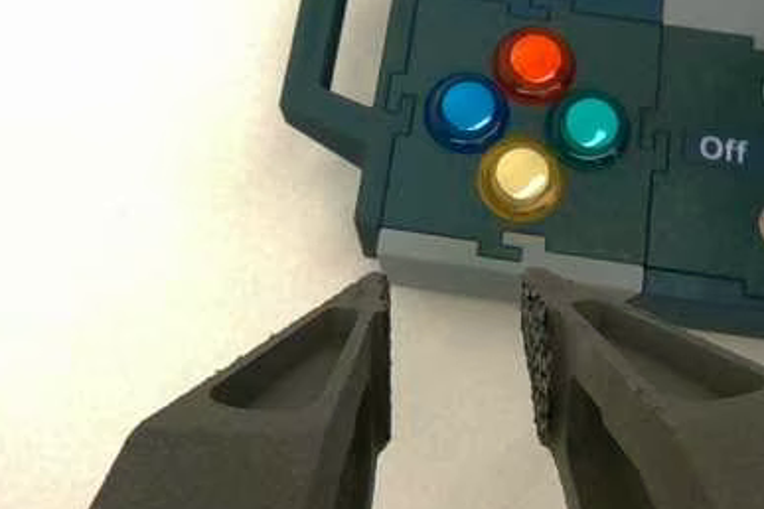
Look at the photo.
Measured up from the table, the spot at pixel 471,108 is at four inches.
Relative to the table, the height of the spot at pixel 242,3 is zero inches.
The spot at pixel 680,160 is three inches above the table.
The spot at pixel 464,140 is four inches above the table.
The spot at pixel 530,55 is four inches above the table.
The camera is sixteen inches above the table.
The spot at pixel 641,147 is three inches above the table.
